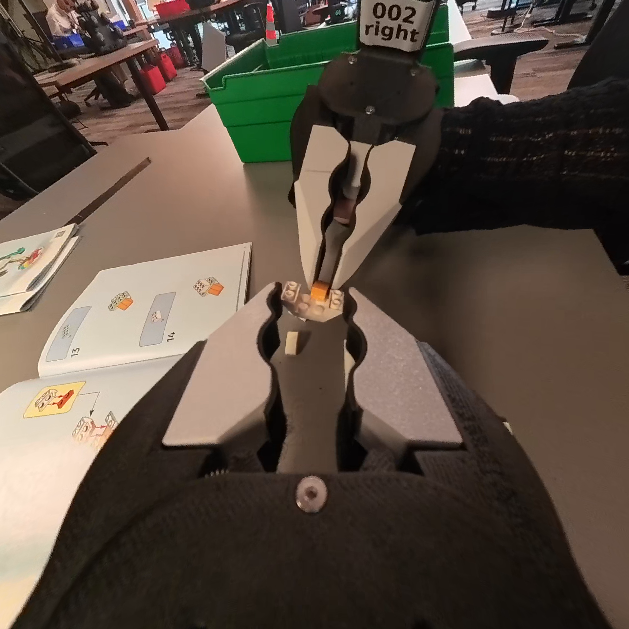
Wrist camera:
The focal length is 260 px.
distance from camera to the point at (382, 499)	2 inches.
measured distance the point at (379, 438) to the point at (272, 248)	9 inches.
closer one (the point at (86, 445), the point at (272, 248))	The point at (86, 445).
sensor-to-point at (115, 370) distance	8 inches.
the point at (198, 243) distance to camera	12 inches.
the point at (210, 90) camera depth	13 inches.
d(the point at (86, 445), the point at (210, 90))	15 inches.
